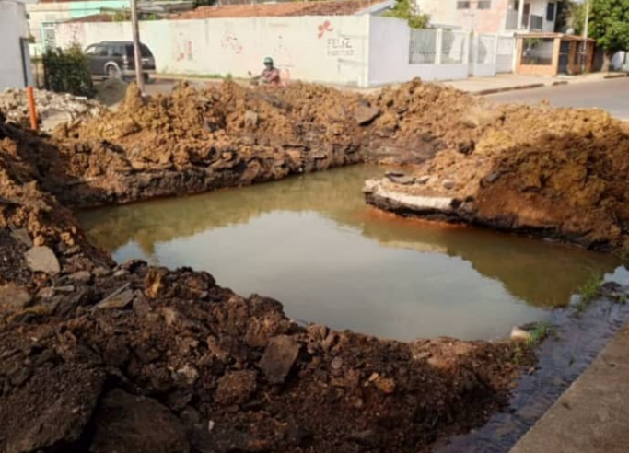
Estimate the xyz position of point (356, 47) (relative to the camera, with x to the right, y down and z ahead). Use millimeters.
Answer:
(1666, -7045, 26074)

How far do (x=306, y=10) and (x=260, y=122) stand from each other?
659 inches

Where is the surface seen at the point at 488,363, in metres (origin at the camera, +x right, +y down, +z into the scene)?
(1.45, 1.14, 5.54)

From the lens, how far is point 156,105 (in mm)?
14196

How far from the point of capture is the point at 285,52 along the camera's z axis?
1107 inches

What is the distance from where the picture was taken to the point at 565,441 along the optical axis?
385 cm

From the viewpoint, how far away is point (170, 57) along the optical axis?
3266cm

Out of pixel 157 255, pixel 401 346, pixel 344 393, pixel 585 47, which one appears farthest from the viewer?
pixel 585 47

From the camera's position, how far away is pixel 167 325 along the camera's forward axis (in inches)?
189

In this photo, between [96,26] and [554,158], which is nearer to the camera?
[554,158]

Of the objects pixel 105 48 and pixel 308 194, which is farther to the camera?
pixel 105 48

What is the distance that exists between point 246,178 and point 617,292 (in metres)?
7.85

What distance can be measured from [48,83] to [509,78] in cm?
2334

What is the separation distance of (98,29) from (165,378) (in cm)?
3440

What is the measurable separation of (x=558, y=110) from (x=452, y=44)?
62.6 feet

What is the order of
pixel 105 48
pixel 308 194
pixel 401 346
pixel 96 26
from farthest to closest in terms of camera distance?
pixel 96 26 > pixel 105 48 > pixel 308 194 > pixel 401 346

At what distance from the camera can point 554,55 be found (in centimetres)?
4013

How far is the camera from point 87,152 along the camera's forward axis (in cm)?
1232

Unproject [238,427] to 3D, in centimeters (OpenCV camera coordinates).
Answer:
(-48, 127, 419)

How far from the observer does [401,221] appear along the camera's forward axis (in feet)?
35.4

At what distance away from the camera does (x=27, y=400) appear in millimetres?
3806

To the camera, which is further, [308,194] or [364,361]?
[308,194]

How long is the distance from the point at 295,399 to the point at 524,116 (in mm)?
11196
